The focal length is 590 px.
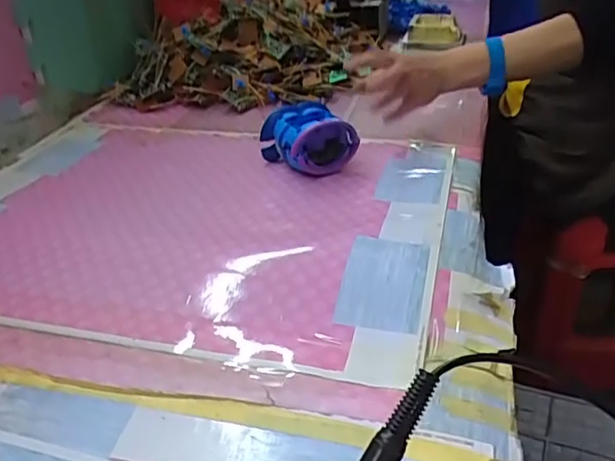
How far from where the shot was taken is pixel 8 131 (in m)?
0.767

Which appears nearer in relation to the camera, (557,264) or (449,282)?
(449,282)

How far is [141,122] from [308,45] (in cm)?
29.0

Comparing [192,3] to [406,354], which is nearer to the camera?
[406,354]

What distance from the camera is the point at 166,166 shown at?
2.365 feet

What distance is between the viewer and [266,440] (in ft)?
1.288

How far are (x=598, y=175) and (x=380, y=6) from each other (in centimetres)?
48.7

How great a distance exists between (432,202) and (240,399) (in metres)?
0.300

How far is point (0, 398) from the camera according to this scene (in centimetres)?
43.7

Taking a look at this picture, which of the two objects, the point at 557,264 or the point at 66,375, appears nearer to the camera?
the point at 66,375

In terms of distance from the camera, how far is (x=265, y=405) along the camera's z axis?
1.363 ft

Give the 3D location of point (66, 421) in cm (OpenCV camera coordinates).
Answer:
(-16.9, 13.4, 41.5)

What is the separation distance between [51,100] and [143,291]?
1.490 feet

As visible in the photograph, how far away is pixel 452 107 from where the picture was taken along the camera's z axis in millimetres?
822

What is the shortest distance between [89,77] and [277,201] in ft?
1.468

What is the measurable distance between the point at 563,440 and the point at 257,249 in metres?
0.656

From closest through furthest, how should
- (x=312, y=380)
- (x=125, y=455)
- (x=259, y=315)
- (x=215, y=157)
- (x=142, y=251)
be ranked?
(x=125, y=455) → (x=312, y=380) → (x=259, y=315) → (x=142, y=251) → (x=215, y=157)

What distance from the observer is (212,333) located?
484 millimetres

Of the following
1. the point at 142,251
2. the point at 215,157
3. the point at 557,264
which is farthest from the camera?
the point at 557,264

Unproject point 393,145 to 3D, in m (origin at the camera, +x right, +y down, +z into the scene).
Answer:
(0.106, -0.105, 0.730)

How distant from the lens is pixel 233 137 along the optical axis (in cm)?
78.6

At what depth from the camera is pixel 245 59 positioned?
2.966ft

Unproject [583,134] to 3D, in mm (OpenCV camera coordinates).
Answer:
(448, -156, 961)
